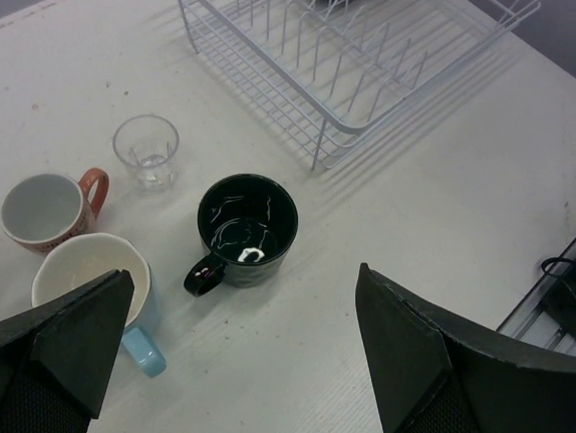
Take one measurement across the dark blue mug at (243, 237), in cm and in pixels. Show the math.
True span ≈ 10.8 cm
Edges: (235, 285), (256, 174)
Apparent span = sqrt((256 - 235)^2 + (285 - 174)^2) = 113 px
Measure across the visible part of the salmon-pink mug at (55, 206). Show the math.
True span ≈ 10.1 cm
Edges: (4, 231), (109, 181)
Apparent span = sqrt((109 - 4)^2 + (231 - 181)^2) = 116 px
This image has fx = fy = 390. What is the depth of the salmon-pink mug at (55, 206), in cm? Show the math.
Distance = focal length * true span / apparent span = 390 * 10.1 / 116 = 34.0 cm
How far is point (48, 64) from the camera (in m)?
0.49
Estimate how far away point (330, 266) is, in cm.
42.2
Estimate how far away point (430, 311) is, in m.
0.10
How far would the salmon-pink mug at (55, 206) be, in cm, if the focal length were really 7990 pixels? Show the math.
Distance = focal length * true span / apparent span = 7990 * 10.1 / 116 = 695.7 cm
